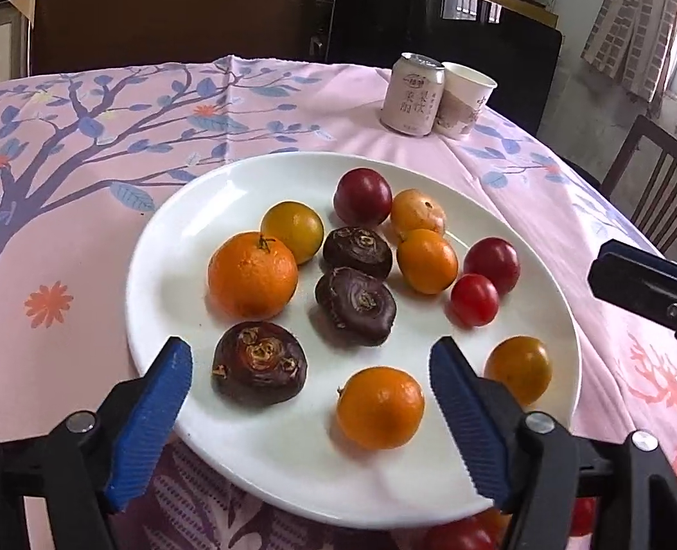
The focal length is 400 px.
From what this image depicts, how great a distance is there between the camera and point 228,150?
1.115 feet

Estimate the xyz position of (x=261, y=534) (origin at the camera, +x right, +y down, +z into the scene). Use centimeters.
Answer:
(-2.9, 10.9, 13.7)

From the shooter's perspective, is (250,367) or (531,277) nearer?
(250,367)

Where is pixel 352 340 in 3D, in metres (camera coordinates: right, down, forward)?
(0.007, 0.033, 0.197)

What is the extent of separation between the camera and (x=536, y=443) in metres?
0.071

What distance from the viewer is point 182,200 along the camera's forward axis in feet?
0.710

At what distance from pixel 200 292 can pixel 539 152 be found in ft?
1.553

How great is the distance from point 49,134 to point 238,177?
0.766 feet

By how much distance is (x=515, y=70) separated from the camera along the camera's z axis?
48.67 inches

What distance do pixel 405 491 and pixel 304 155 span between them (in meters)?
0.232

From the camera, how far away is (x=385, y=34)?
1.015m

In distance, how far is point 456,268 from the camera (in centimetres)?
23.4

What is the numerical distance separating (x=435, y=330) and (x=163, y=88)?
0.414 metres

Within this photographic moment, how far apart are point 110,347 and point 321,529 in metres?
0.135

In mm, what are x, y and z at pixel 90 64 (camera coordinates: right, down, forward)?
(-680, -573, 819)

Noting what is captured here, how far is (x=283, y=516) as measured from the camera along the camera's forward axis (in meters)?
0.146

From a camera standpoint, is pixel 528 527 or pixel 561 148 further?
pixel 561 148

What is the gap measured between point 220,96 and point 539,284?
0.389m

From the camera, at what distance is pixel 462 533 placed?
0.427 ft

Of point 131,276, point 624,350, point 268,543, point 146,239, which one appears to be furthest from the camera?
point 624,350

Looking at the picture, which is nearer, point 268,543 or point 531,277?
point 268,543

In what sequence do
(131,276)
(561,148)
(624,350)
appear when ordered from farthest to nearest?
(561,148) → (624,350) → (131,276)

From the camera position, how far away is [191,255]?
213 millimetres
